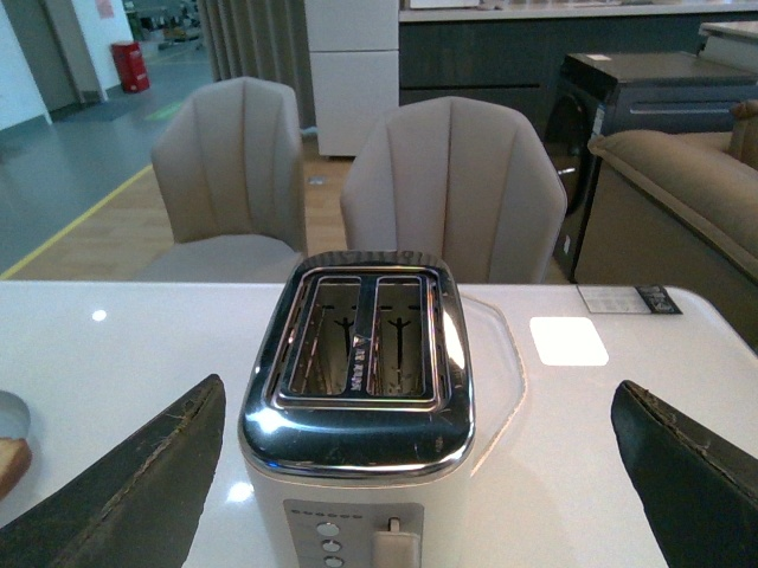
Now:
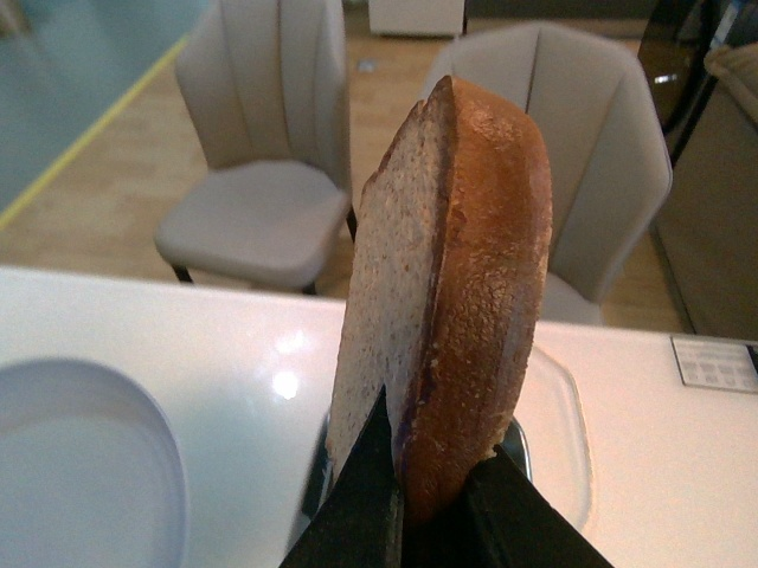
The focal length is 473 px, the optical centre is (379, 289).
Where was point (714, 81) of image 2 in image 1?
[599, 162]
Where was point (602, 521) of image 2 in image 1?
[535, 399]
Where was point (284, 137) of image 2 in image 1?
[246, 212]
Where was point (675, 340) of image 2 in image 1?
[580, 287]
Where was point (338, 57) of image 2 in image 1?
[293, 137]
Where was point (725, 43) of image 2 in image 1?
[600, 134]
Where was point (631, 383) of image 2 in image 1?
[549, 315]
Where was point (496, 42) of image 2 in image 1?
[419, 109]
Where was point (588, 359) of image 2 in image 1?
[512, 302]
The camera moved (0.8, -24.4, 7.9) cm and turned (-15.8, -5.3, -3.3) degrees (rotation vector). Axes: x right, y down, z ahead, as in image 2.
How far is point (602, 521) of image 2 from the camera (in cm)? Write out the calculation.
Same point in image 1: (535, 399)
Lens distortion: small
With the camera's turn undone = (535, 399) rotated by (15.8, 5.3, 3.3) degrees = (577, 278)
Shift in y = 278 - 521 = -243 px
Pixels from centre = 278 - 289 = -11 px
Depth = (focal length × move down - pixels from centre × move ahead) / shift = (473 × (-24.4) - (-11) × 7.9) / (-243) = (-11541.2 - (-86.9)) / (-243) = -11454.3 / (-243) = 47.1 cm
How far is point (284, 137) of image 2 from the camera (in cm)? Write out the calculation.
Same point in image 1: (246, 212)
Lens distortion: small
With the camera's turn undone = (246, 212) rotated by (15.8, 5.3, 3.3) degrees = (291, 64)
Shift in y = 64 - 137 = -73 px
Pixels from centre = 64 - 289 = -225 px
Depth = (focal length × move down - pixels from centre × move ahead) / shift = (473 × (-24.4) - (-225) × 7.9) / (-73) = (-11541.2 - (-1777.5)) / (-73) = -9763.7 / (-73) = 133.7 cm
